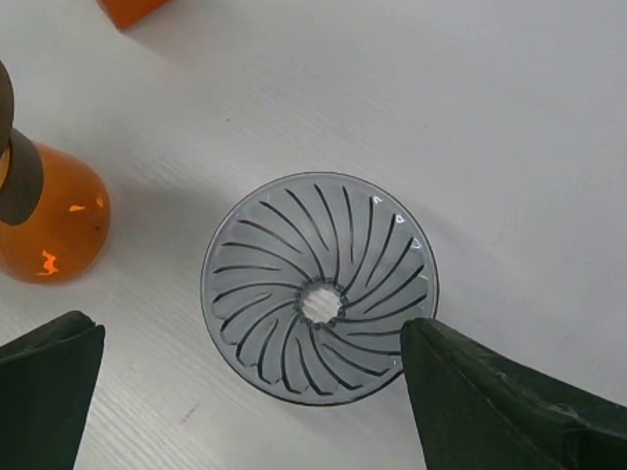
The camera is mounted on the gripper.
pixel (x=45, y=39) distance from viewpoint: 39.3 centimetres
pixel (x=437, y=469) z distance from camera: 12.3 centimetres
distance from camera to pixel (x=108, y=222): 35.0 centimetres
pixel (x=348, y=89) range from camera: 37.0 centimetres
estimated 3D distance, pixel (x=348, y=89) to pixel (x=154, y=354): 21.4 centimetres
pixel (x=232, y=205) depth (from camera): 35.3 centimetres
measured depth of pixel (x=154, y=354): 32.9 centimetres
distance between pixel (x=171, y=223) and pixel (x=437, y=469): 26.5 centimetres
